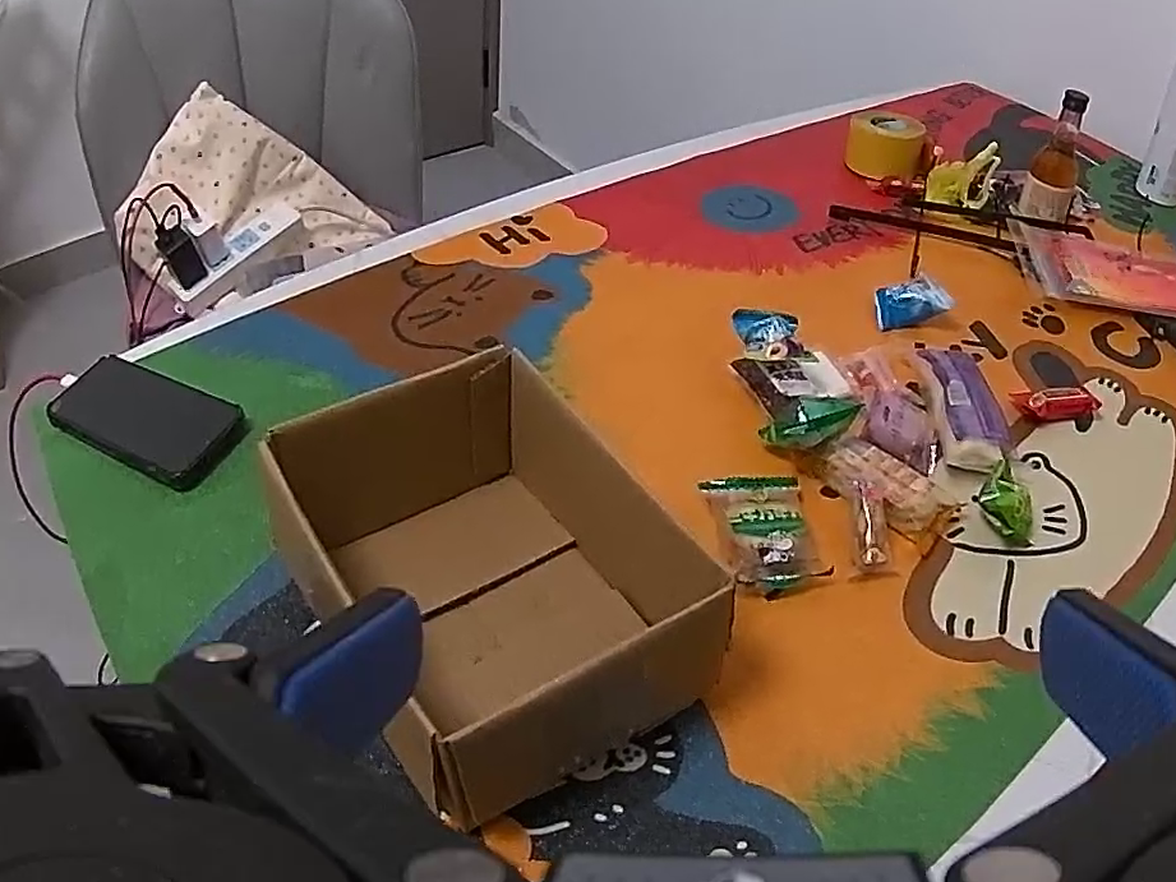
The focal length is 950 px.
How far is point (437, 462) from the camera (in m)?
0.538
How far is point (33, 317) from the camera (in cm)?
172.2
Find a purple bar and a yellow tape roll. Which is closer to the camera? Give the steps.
Purple bar: at (963, 405), depth ~ 65.3 cm
Yellow tape roll: at (890, 143), depth ~ 94.9 cm
Depths: 65.3 < 94.9
Closer to the camera: purple bar
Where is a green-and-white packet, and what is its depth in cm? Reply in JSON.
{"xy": [762, 532], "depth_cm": 55.5}
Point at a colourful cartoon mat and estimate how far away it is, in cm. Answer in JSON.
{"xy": [845, 705], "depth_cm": 49.2}
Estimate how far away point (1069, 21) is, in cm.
116.7
